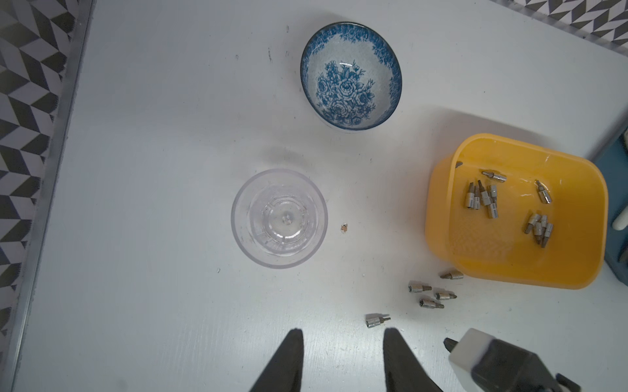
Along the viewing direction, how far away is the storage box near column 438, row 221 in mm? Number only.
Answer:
272
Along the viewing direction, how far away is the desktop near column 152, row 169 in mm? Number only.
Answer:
257
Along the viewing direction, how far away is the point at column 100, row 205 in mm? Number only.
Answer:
247
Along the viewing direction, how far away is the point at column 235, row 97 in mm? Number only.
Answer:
277
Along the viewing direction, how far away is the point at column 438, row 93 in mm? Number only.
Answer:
334
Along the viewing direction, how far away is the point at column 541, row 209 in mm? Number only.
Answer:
352
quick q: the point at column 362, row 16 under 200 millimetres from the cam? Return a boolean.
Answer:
False
